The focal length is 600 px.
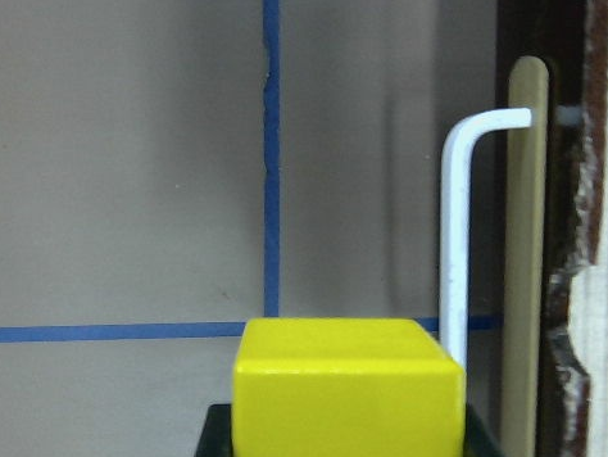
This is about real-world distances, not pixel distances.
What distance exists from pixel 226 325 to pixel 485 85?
0.756 feet

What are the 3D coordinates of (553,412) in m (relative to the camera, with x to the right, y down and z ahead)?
(0.103, 0.076, 0.248)

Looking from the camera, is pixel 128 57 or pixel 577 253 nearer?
pixel 577 253

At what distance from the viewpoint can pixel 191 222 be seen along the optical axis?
1.262ft

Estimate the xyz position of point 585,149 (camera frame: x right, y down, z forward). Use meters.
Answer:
(0.107, -0.030, 0.231)

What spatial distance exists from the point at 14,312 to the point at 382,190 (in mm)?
251

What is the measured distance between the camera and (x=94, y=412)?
395mm

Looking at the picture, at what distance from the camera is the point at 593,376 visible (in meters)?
0.247

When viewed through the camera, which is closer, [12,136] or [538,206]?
[538,206]

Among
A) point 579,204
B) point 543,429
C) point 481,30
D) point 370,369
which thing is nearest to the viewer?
point 370,369

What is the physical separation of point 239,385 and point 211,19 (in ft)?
0.949

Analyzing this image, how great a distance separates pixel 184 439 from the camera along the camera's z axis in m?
0.405

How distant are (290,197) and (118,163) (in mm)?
110

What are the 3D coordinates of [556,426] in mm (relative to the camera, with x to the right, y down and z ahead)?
(103, 81, 246)

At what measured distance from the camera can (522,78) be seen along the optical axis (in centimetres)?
25.7

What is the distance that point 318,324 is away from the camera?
0.545ft

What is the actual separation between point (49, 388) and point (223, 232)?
0.509 ft

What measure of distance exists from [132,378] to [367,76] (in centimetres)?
25.0

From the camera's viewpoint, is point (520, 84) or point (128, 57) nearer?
point (520, 84)

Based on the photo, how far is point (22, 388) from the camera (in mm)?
388

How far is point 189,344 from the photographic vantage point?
39.6cm

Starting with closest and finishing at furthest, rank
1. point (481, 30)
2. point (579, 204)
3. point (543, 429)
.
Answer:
point (579, 204) < point (543, 429) < point (481, 30)

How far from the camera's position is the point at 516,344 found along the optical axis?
276mm
